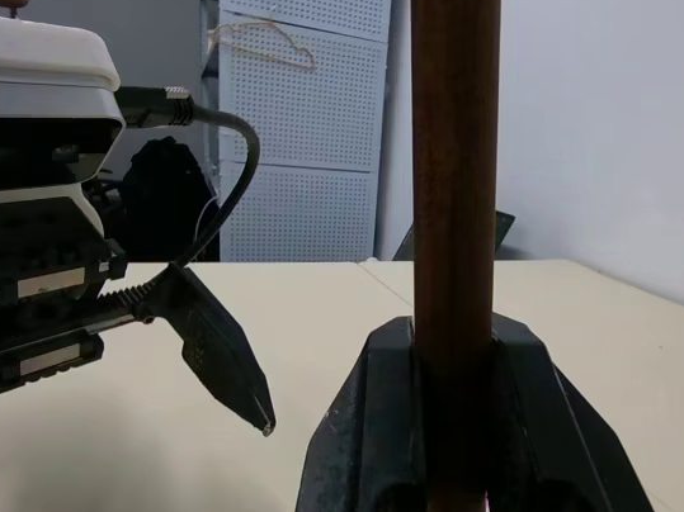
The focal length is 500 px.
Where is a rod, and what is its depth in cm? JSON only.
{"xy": [454, 13], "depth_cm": 6.6}
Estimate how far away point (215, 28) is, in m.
1.116
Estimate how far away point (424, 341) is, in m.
0.076
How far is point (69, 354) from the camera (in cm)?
16.1
